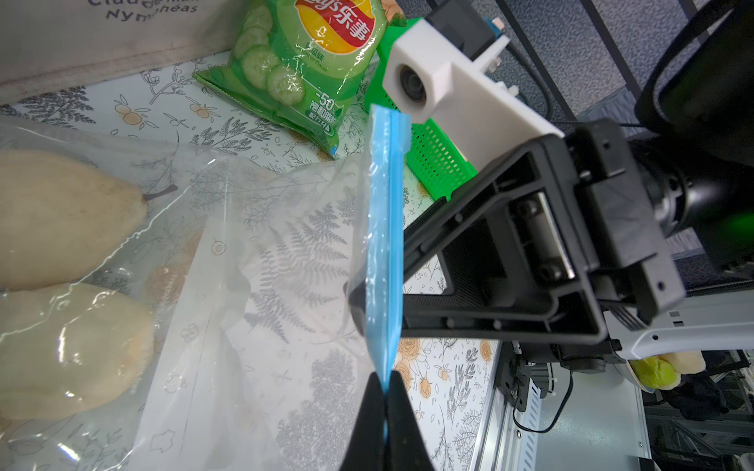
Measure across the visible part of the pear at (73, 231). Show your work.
Real size ≈ 7.3 cm
Endpoints: (73, 159), (73, 280)
Size in the image = 280 − 159 = 121 px
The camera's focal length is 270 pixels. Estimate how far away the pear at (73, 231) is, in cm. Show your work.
Depth = focal length × real size ÷ size in the image = 270 × 7.3 ÷ 121 = 16.3 cm
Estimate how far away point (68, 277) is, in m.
0.171
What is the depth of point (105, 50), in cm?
21.8
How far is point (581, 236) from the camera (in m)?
0.105
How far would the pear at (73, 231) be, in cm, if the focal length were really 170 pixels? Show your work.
Depth = focal length × real size ÷ size in the image = 170 × 7.3 ÷ 121 = 10.3 cm
